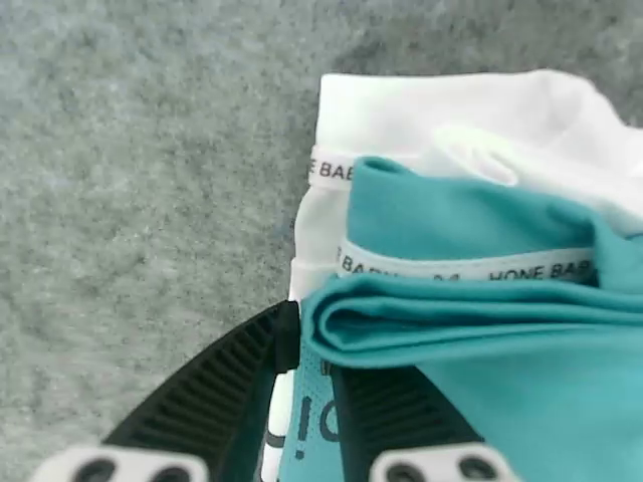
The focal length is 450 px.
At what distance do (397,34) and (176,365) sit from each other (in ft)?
0.393

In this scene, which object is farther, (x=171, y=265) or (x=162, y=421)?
(x=171, y=265)

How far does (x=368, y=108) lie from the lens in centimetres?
11.4

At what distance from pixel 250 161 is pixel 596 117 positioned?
0.092m

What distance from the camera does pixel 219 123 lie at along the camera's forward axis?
0.128 meters

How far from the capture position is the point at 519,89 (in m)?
0.113

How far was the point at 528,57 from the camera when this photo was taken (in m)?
0.125

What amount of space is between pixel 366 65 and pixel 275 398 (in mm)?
101

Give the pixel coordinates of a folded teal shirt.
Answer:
(482, 332)

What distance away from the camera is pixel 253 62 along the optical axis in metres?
0.124

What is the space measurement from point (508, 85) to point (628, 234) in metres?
0.047

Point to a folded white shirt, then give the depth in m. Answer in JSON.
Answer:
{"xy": [422, 111], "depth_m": 0.112}

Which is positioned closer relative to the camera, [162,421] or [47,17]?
[162,421]

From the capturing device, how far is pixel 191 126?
128 mm

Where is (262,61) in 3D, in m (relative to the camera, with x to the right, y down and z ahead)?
(-0.019, -0.049, 0.124)

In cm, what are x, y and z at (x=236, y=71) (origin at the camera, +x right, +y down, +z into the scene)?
(-2.6, -4.6, 12.4)

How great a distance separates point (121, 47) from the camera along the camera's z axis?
0.122 m

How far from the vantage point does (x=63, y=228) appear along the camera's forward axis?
0.134m
